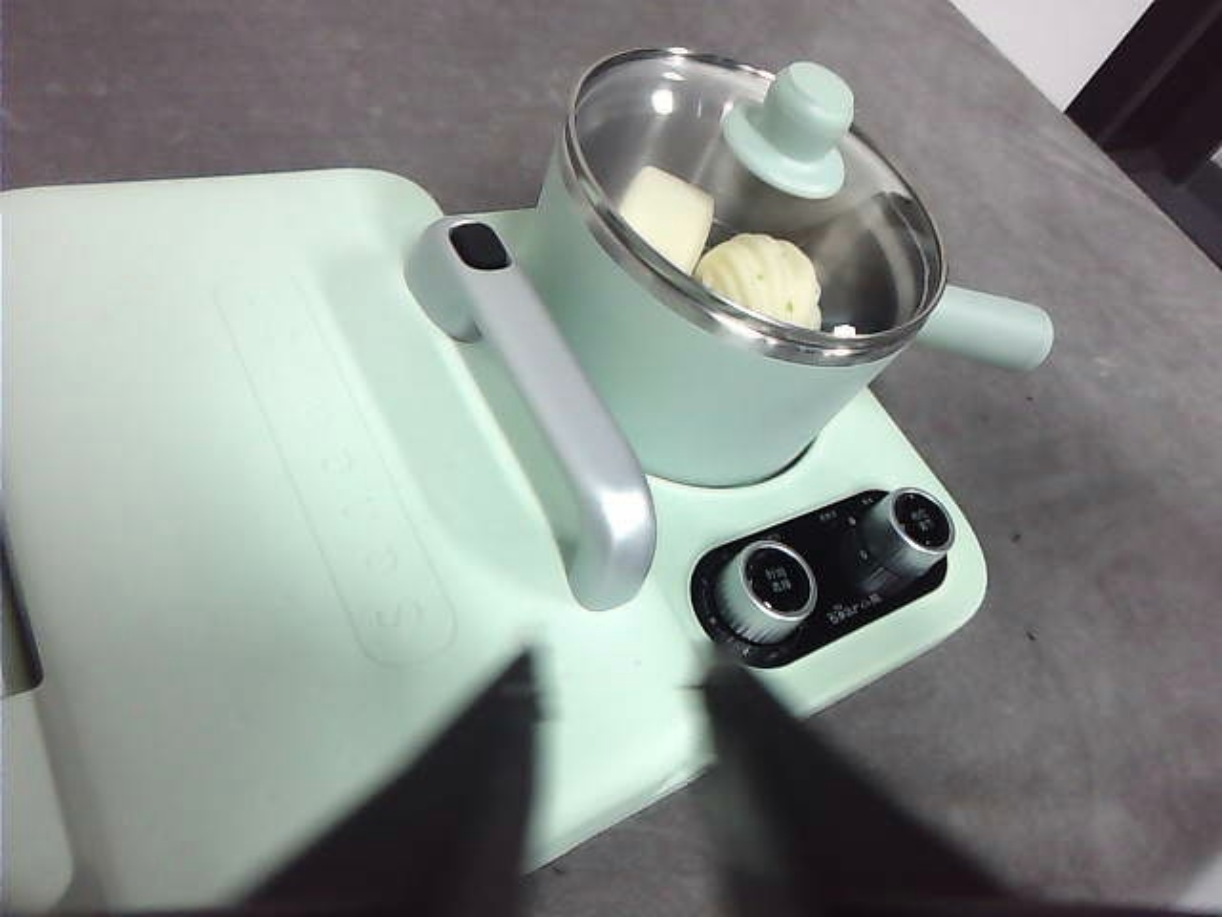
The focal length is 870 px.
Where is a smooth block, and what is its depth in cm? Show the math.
Location: (667, 214)
Opposite edges: (626, 193), (706, 239)
Size in pixels = √((706 − 626)² + (239 − 193)²) = 92 px
Real size ≈ 3.6 cm
Depth = focal length × real size / size in pixels = 870 × 3.6 / 92 = 34.0 cm
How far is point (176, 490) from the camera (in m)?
0.243
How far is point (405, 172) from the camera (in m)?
0.480
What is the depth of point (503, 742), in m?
0.094
